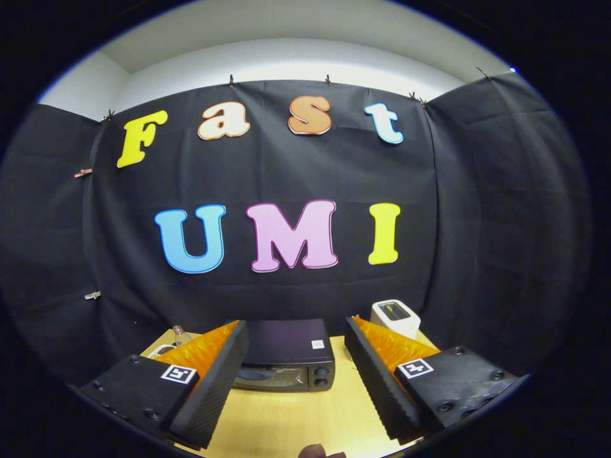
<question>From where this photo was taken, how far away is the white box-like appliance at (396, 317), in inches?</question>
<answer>24.4 inches</answer>
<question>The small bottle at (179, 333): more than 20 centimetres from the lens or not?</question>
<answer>yes</answer>
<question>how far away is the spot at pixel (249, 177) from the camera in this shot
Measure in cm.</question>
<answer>80.7 centimetres</answer>
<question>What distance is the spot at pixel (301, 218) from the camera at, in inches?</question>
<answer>33.6 inches</answer>
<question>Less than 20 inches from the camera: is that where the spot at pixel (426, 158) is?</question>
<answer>no</answer>
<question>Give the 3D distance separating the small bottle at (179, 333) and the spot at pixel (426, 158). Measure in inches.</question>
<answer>57.7 inches</answer>
